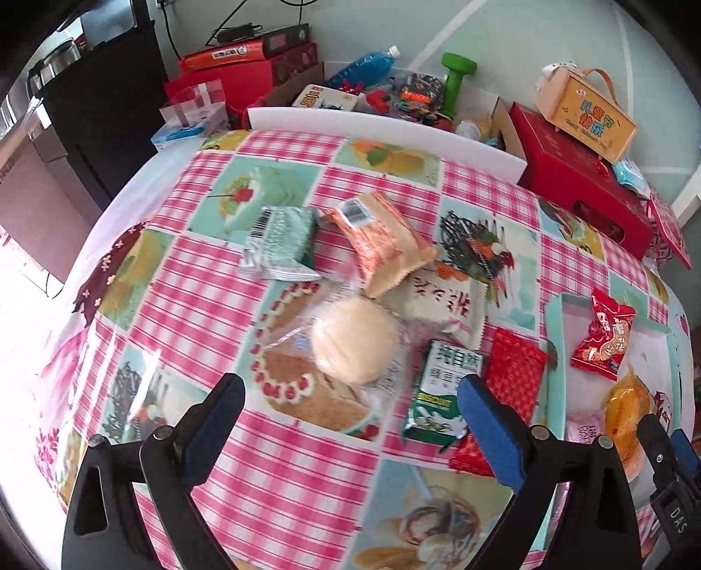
How far from the camera would you say the checked tablecloth at (281, 496) is (cm)?
Answer: 14.9 centimetres
Identify whichever of the point at (243, 352) and the point at (505, 247) lies farther from the camera.
Answer: The point at (505, 247)
How far does the point at (264, 409) lie from the point of view of this shot (cm)?
Answer: 17.5 centimetres
How far is the point at (411, 106) from where the picture was taken (cm)?
Answer: 37.4 centimetres
What's the spatial distance between the checked tablecloth at (281, 496) and the point at (139, 157) (cm)?
Answer: 67.5 centimetres
What's the distance to the point at (139, 157) from the camera position (cm)?
Answer: 40.0 centimetres
How much distance separates the camera from the point at (406, 511) (cm)?
Answer: 14.6 centimetres
How far is it from the point at (243, 352) over to the point at (411, 106) (cm)?
Answer: 46.3 centimetres
